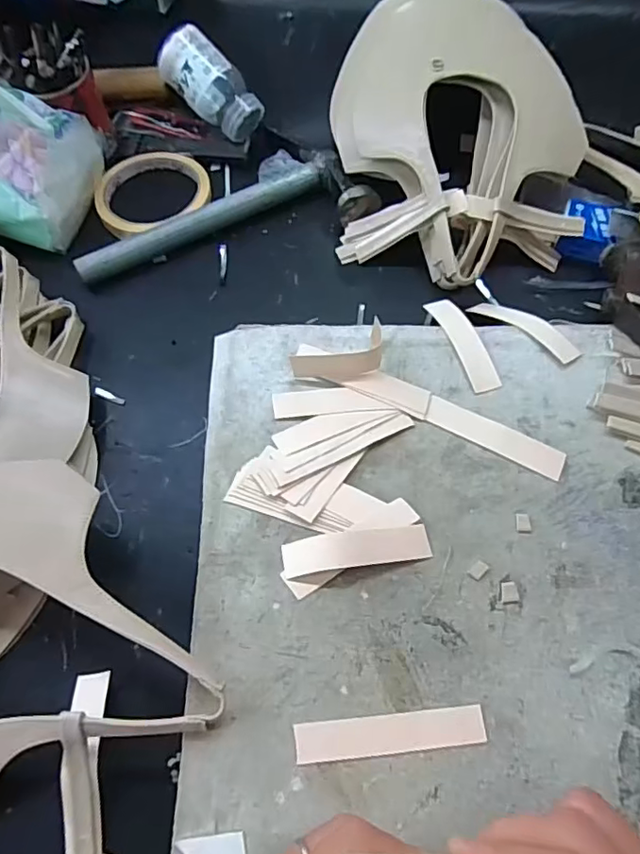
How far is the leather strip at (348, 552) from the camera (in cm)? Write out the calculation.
Edges: (282, 560), (428, 539)
Actual size ≈ 8.0 cm
Size in the image = sqrt((428 - 282)^2 + (560 - 539)^2) = 148 px
Focal length ≈ 570 px
Depth = focal length * actual size / size in the image = 570 * 8.0 / 148 = 30.8 cm
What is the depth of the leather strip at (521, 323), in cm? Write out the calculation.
Edges: (481, 303), (579, 357)
Actual size ≈ 7.5 cm
Size in the image = sqrt((579 - 481)^2 + (357 - 303)^2) = 112 px
Depth = focal length * actual size / size in the image = 570 * 7.5 / 112 = 38.2 cm
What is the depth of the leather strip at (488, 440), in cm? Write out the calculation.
Edges: (428, 406), (563, 469)
Actual size ≈ 8.9 cm
Size in the image = sqrt((563 - 428)^2 + (469 - 406)^2) = 149 px
Depth = focal length * actual size / size in the image = 570 * 8.9 / 149 = 34.0 cm
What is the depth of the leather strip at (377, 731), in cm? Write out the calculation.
Edges: (294, 745), (484, 725)
Actual size ≈ 9.0 cm
Size in the image = sqrt((484 - 294)^2 + (745 - 725)^2) = 191 px
Depth = focal length * actual size / size in the image = 570 * 9.0 / 191 = 26.9 cm
